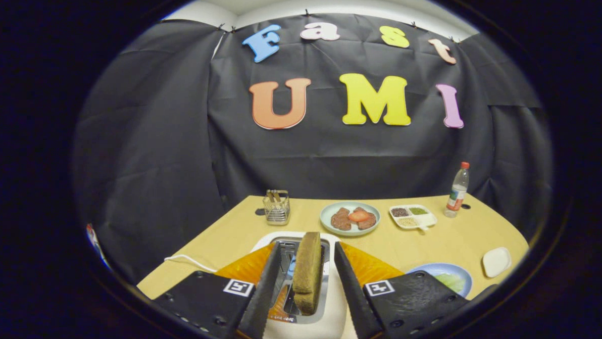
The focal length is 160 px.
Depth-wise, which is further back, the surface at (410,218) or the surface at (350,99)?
surface at (350,99)
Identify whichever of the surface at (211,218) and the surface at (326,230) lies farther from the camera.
surface at (211,218)
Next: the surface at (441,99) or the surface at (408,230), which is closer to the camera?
surface at (408,230)
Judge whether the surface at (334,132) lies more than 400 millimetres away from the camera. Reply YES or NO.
YES
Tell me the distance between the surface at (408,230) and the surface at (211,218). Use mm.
909
